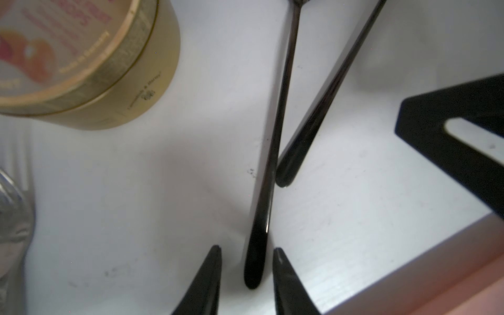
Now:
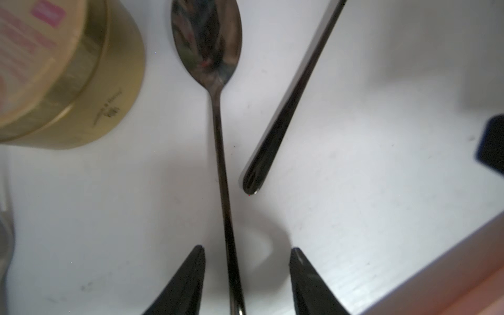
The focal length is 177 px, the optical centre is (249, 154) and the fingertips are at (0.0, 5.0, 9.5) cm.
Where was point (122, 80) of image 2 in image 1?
[162, 63]
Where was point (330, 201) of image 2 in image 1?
[358, 198]
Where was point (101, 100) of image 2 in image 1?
[142, 82]
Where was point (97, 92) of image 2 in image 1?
[140, 73]
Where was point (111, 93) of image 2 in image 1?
[151, 75]
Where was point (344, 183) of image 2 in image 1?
[372, 182]
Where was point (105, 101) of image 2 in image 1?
[146, 83]
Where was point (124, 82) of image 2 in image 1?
[164, 65]
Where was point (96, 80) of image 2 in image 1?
[143, 59]
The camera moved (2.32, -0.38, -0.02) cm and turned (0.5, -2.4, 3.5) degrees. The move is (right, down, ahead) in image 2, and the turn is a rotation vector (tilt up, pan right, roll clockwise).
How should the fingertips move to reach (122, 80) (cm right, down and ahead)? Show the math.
Same point in image 1: (162, 63)
Lens distortion: small
Corrected for the turn = (162, 63) rotated by (-0.5, 2.4, -3.5) degrees = (166, 72)
Parallax in x = 166 − 122 = 44 px
Pixels from centre = 166 − 249 = -83 px
Depth = (focal length × move right − pixels from centre × move ahead) / parallax = (177 × 2.32 − (-83) × (-0.02)) / 44 = (410.64 − 1.66) / 44 = 408.98 / 44 = 9.3 cm
Right of the camera ≈ -6.7 cm
Down from the camera ≈ -3.6 cm
Offset = (right, down, depth) − fingertips = (-6.7, -3.6, 9.3) − (0.0, 5.0, 9.5) = (-6.7, -8.6, -0.2) cm
Between the fingers? no
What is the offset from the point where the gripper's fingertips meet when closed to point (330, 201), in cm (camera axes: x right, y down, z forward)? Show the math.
Same point in image 1: (358, 198)
Lens distortion: small
Corrected for the turn = (358, 198) rotated by (-0.5, 2.4, -3.5) degrees = (371, 194)
Parallax in x = 371 − 330 = 41 px
Pixels from centre = 371 − 249 = 122 px
Depth = (focal length × move right − pixels from centre × move ahead) / parallax = (177 × 2.32 − 122 × (-0.02)) / 41 = (410.64 − (-2.44)) / 41 = 413.08 / 41 = 10.1 cm
Right of the camera = (x − centre x) × depth / focal length = (330 − 249) × 10.1 / 177 = 4.6 cm
Down from the camera = (y − centre y) × depth / focal length = (201 − 154) × 10.1 / 177 = 2.7 cm
Offset = (right, down, depth) − fingertips = (4.6, 2.7, 10.1) − (0.0, 5.0, 9.5) = (4.6, -2.3, 0.6) cm
Between the fingers? no
